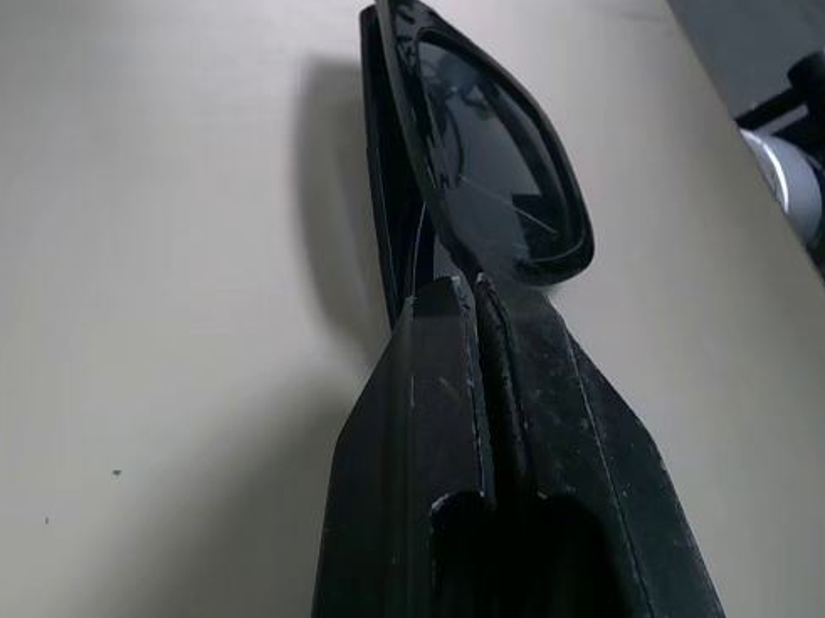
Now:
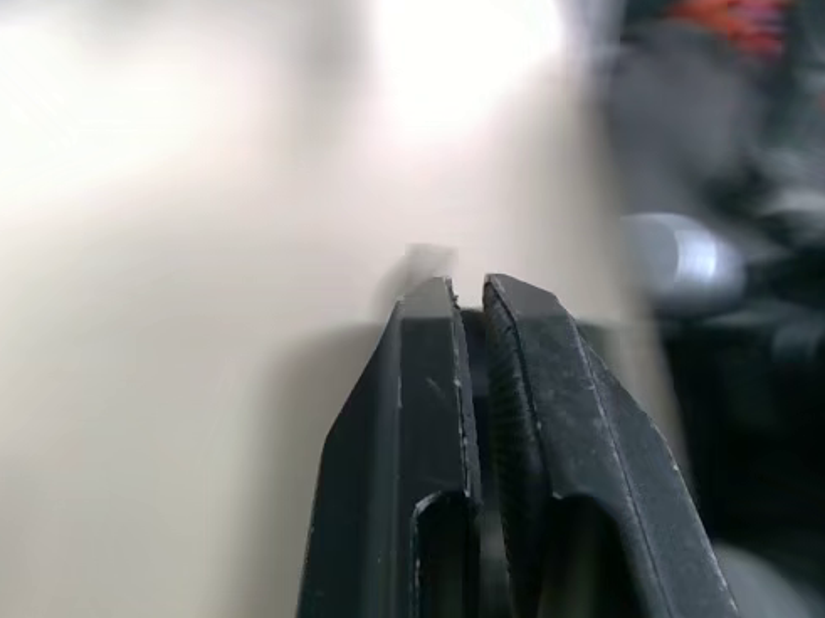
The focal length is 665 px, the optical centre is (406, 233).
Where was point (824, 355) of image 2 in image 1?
out of view
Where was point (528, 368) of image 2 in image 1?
on the gripper
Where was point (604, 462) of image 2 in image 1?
on the gripper
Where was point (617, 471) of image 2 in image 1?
on the gripper
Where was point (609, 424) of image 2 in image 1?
on the gripper
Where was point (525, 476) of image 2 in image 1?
on the gripper
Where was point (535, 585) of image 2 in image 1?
on the gripper
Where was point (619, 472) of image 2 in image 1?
on the gripper
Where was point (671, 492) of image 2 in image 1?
on the gripper
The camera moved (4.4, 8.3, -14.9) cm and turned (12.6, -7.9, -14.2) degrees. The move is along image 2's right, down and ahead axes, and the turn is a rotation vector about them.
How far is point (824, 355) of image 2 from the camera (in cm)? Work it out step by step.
Same point in image 1: out of view, so can't triangulate
Estimated depth ≈ 36.5 cm
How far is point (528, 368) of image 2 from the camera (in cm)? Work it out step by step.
Same point in image 1: it moves with the camera, so can't triangulate
Estimated depth ≈ 6.9 cm
